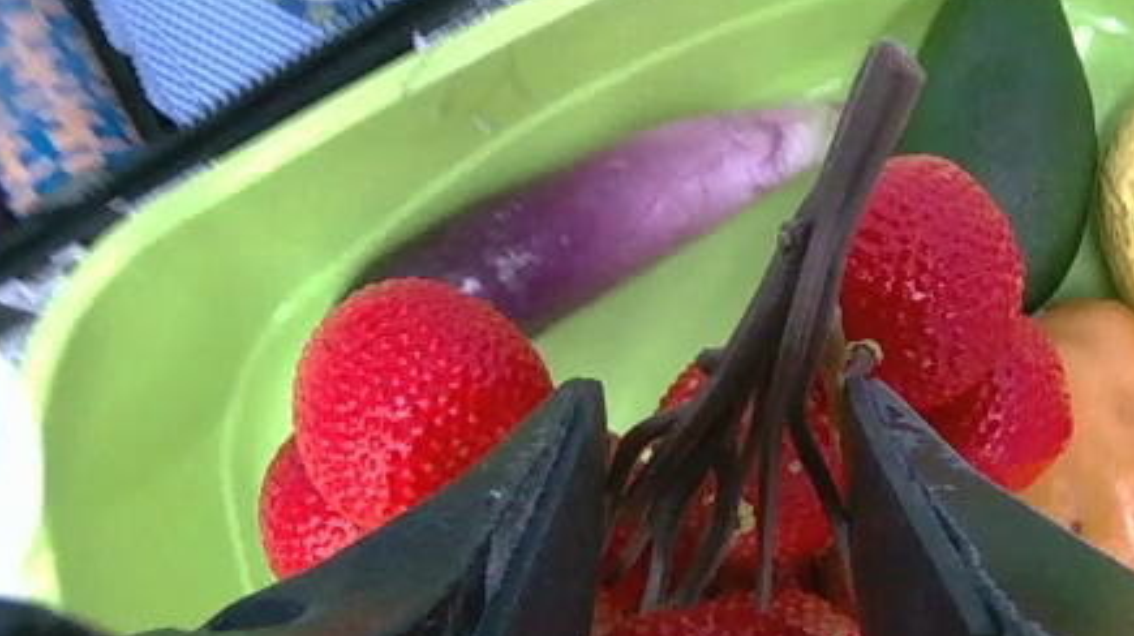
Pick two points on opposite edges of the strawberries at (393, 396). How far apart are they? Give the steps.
Real size ≈ 3.7 cm
Edges: (308, 476), (491, 306)
Size in the image = √((491 - 308)² + (476 - 306)²) = 250 px
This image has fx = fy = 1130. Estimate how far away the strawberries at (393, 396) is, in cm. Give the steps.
Distance from the camera = focal length × real size / size in the image = 1130 × 3.7 / 250 = 16.7 cm
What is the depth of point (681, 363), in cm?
32.9
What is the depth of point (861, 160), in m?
0.14
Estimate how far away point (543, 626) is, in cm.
9.6
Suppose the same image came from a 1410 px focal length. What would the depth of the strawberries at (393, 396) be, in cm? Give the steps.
Distance from the camera = focal length × real size / size in the image = 1410 × 3.7 / 250 = 20.9 cm
